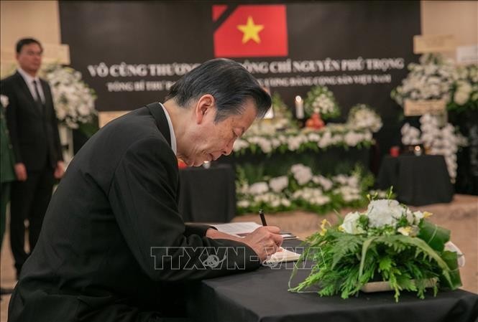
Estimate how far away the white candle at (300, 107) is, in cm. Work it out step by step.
Opposite edges: (298, 95), (300, 119)
Physical size: about 27.1 cm
Size in the image = sqrt((300 - 298)^2 + (119 - 95)^2) = 24 px
Focal length: about 680 px
Depth = focal length * physical size / size in the image = 680 * 27.1 / 24 = 767.8 cm
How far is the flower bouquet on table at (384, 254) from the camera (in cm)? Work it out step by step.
Opposite edges: (294, 267), (460, 277)
Physical size: about 37.5 cm
Size in the image = sqrt((460 - 294)^2 + (277 - 267)^2) = 166 px
Depth = focal length * physical size / size in the image = 680 * 37.5 / 166 = 153.6 cm
